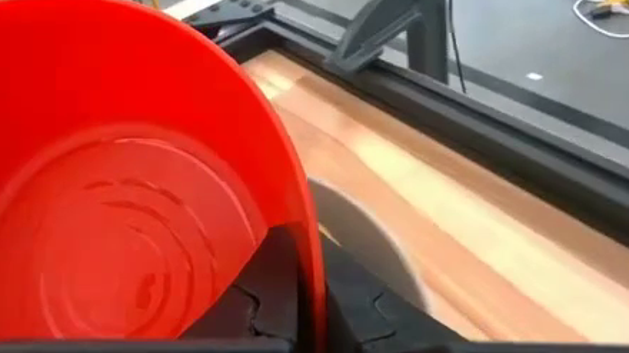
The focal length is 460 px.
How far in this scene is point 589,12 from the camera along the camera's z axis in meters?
1.937

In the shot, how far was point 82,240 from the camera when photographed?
13.3cm

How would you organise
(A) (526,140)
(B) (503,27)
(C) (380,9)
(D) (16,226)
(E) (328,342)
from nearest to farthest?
1. (E) (328,342)
2. (D) (16,226)
3. (A) (526,140)
4. (C) (380,9)
5. (B) (503,27)

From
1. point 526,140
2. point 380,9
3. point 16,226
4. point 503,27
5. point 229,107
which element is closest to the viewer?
point 229,107

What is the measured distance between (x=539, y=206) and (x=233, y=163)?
0.146 meters

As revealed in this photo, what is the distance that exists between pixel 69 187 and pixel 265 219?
63 millimetres

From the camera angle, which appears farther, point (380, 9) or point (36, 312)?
point (380, 9)

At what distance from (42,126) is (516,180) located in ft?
0.641

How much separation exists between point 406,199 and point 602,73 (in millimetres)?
1719

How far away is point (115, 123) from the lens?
0.441 ft

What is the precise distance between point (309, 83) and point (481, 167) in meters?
0.131

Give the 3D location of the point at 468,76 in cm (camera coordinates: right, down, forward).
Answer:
(55.4, -36.7, 177.2)

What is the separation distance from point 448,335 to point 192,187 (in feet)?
0.287

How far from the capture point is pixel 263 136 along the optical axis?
0.105m

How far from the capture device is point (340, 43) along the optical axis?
28.2 centimetres

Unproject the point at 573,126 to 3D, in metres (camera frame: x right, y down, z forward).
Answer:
(0.770, -0.151, 1.490)

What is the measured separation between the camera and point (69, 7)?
0.112 m

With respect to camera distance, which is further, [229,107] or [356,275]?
[229,107]

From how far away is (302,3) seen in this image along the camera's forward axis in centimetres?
252.1

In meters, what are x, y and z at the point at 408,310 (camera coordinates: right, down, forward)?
(0.013, 0.019, 0.069)

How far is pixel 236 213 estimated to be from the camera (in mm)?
128

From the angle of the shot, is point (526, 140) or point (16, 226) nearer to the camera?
point (16, 226)

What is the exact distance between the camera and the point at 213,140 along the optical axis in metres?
0.127
